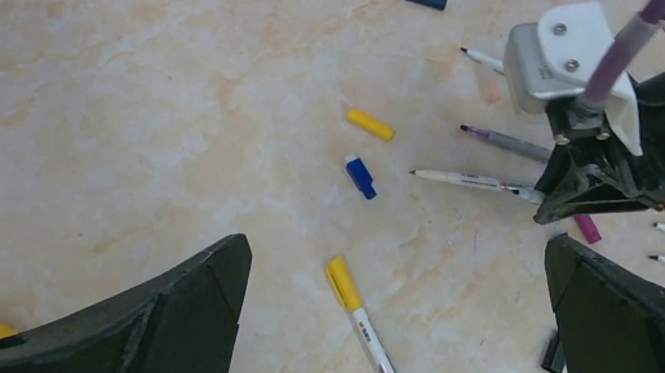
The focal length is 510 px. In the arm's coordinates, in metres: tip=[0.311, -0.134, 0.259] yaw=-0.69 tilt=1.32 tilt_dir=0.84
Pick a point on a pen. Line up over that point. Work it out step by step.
Pen: pixel (340, 275)
Where the gripper would land: (358, 353)
Gap right in the picture ~ -0.016 m
Gap up in the picture ~ 0.054 m
Picture right, in the arm's axes = (cos(yaw), sin(yaw)) = (cos(-0.69), sin(-0.69)) = (0.771, -0.637)
Picture up, in the arm's axes = (-sin(yaw), cos(yaw)) = (0.637, 0.771)
Move = gap right * picture right + gap up * picture up = -0.016 * (0.771, -0.637) + 0.054 * (0.637, 0.771) = (0.022, 0.052) m
Goal = tip + move = (0.311, -0.134) + (0.022, 0.052) = (0.333, -0.082) m
Distance to move = sqrt(0.022**2 + 0.052**2) = 0.056 m
Lined up to begin with (within 0.02 m)? 0.056 >= 0.02, so no
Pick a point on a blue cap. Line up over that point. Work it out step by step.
Blue cap: pixel (357, 171)
Where the gripper would land: (358, 353)
Gap right in the picture ~ -0.006 m
Gap up in the picture ~ 0.138 m
Picture right, in the arm's axes = (cos(yaw), sin(yaw)) = (cos(-0.69), sin(-0.69)) = (0.771, -0.637)
Picture up, in the arm's axes = (-sin(yaw), cos(yaw)) = (0.637, 0.771)
Move = gap right * picture right + gap up * picture up = -0.006 * (0.771, -0.637) + 0.138 * (0.637, 0.771) = (0.083, 0.110) m
Goal = tip + move = (0.311, -0.134) + (0.083, 0.110) = (0.394, -0.024) m
Distance to move = sqrt(0.083**2 + 0.110**2) = 0.138 m
Lined up to begin with (within 0.02 m)? 0.138 >= 0.02, so no
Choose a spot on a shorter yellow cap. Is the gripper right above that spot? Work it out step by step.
Shorter yellow cap: pixel (357, 116)
Where the gripper would land: (358, 353)
Gap right in the picture ~ -0.008 m
Gap up in the picture ~ 0.189 m
Picture right, in the arm's axes = (cos(yaw), sin(yaw)) = (cos(-0.69), sin(-0.69)) = (0.771, -0.637)
Picture up, in the arm's axes = (-sin(yaw), cos(yaw)) = (0.637, 0.771)
Move = gap right * picture right + gap up * picture up = -0.008 * (0.771, -0.637) + 0.189 * (0.637, 0.771) = (0.114, 0.151) m
Goal = tip + move = (0.311, -0.134) + (0.114, 0.151) = (0.425, 0.017) m
Distance to move = sqrt(0.114**2 + 0.151**2) = 0.189 m
Lined up (within 0.02 m)? 0.189 >= 0.02, so no
